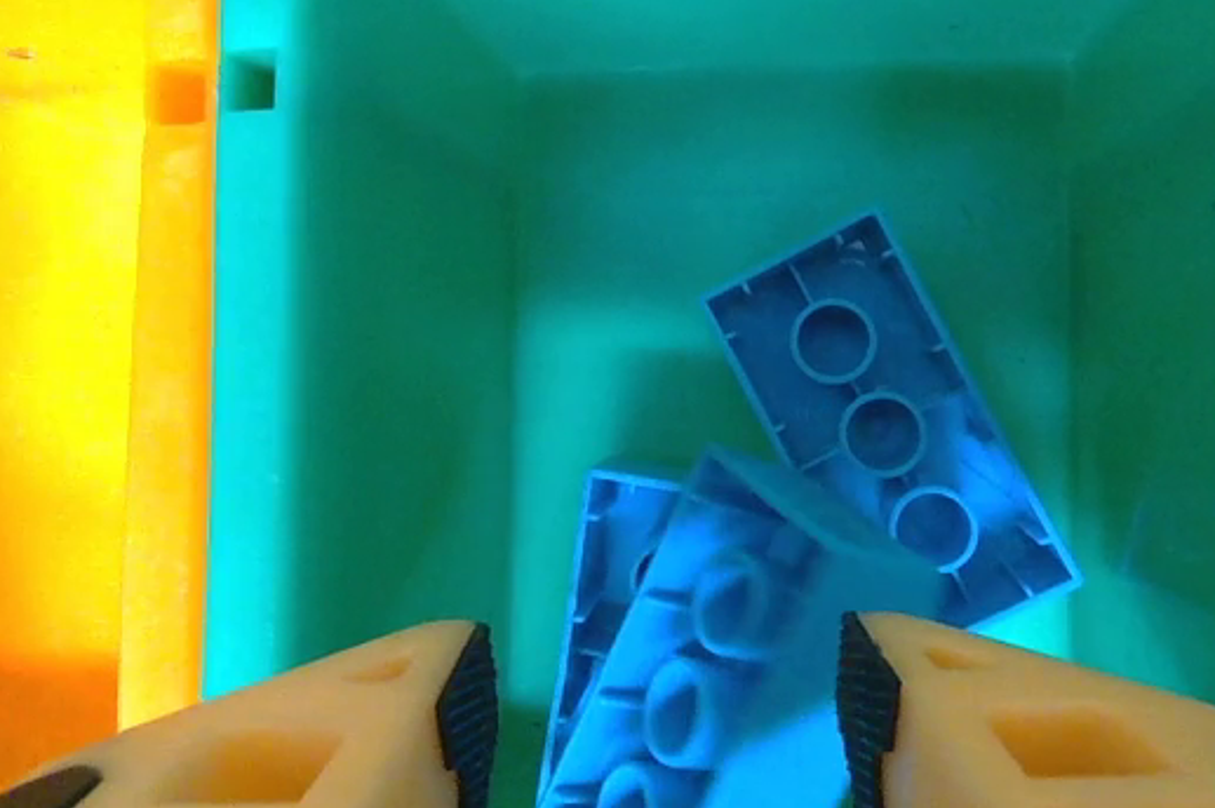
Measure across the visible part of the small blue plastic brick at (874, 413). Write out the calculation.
True span: about 6.3 cm
Edges: (787, 256), (989, 619)
Span in pixels = sqrt((989 - 787)^2 + (619 - 256)^2) = 415 px
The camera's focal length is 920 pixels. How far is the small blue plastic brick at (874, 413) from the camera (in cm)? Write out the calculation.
Distance = focal length * true span / span in pixels = 920 * 6.3 / 415 = 14.0 cm
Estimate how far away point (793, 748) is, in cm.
10.8
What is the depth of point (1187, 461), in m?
0.110
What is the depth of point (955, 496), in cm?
13.7
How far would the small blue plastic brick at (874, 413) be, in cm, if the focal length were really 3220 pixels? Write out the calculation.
Distance = focal length * true span / span in pixels = 3220 * 6.3 / 415 = 48.9 cm
